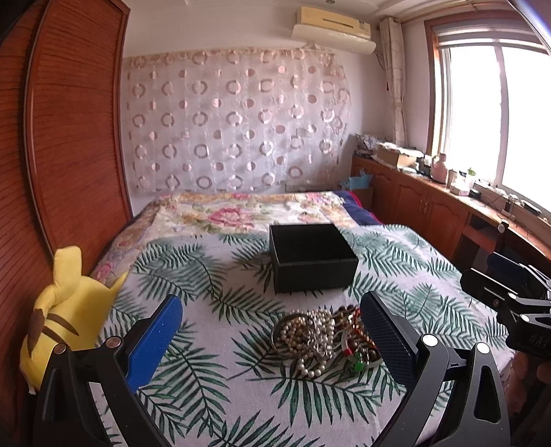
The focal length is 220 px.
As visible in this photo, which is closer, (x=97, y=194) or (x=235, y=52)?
(x=97, y=194)

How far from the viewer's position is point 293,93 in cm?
190.1

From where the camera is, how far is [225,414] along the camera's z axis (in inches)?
6.18

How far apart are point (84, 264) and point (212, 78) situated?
1868 mm

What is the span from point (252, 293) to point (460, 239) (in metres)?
1.406

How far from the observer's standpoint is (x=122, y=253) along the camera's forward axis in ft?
2.465

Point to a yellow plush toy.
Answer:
[63,311]

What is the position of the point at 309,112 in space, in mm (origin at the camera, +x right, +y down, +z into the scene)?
(338, -1118, 1998)

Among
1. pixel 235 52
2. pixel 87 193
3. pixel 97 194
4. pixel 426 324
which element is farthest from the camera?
pixel 235 52

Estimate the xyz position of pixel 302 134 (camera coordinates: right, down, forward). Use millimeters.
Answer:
(274, -901, 2092)

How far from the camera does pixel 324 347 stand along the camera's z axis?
228 mm

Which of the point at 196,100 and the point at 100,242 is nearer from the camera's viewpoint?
the point at 100,242

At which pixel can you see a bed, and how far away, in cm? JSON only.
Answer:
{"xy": [236, 347], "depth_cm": 23.8}

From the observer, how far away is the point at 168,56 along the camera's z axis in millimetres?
1494

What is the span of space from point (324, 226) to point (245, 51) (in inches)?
82.35

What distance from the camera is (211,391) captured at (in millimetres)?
180

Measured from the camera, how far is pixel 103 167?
2.855ft

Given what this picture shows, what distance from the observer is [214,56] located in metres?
1.600

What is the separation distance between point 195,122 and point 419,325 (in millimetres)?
2182

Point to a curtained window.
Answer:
(494,118)

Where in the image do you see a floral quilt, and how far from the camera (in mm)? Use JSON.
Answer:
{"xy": [232, 214], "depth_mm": 1298}
